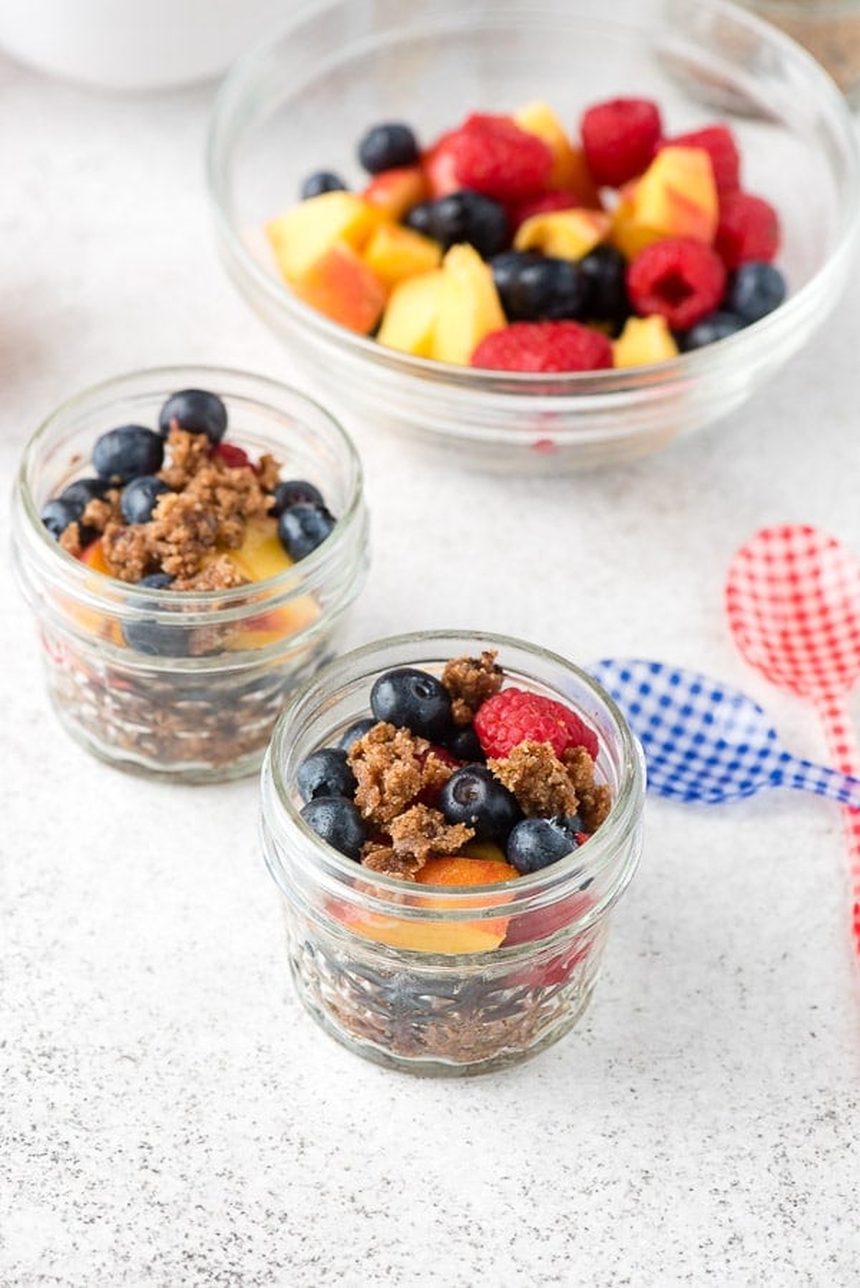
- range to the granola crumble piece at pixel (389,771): 17 in.
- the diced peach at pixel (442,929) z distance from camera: 17 in.
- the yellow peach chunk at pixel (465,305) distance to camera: 22 in.
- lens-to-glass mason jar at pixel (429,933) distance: 17 in.
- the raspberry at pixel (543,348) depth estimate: 21 in.
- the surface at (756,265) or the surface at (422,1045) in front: The surface at (422,1045).
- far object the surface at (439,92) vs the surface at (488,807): The surface at (439,92).
